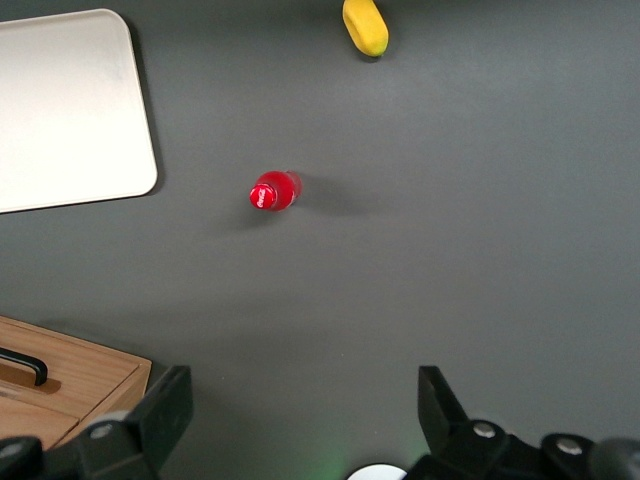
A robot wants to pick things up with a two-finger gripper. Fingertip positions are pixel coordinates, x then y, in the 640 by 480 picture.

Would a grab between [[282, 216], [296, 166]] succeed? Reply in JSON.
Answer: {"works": false, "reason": "slips"}

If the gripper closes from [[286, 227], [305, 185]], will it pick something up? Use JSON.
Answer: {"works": false, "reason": "misses"}

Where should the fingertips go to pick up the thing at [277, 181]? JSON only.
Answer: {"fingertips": [[242, 174], [300, 206]]}

